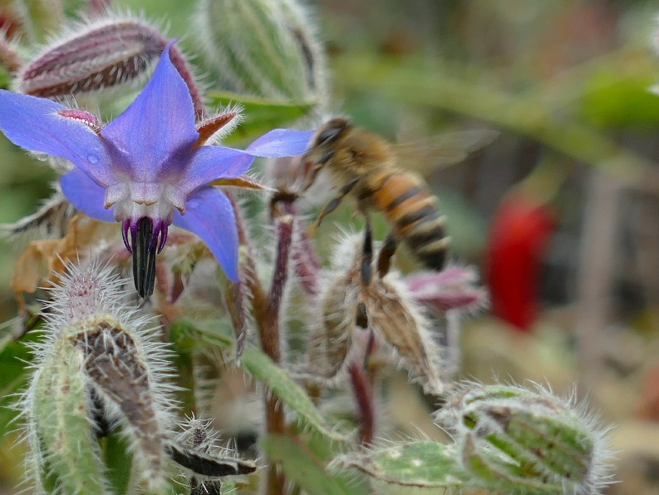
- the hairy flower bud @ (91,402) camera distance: 9 centimeters
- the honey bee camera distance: 11 centimeters
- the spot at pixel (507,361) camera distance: 21 centimeters
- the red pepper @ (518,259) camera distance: 22 centimeters
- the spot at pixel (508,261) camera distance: 22 centimeters
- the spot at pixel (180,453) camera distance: 9 centimeters
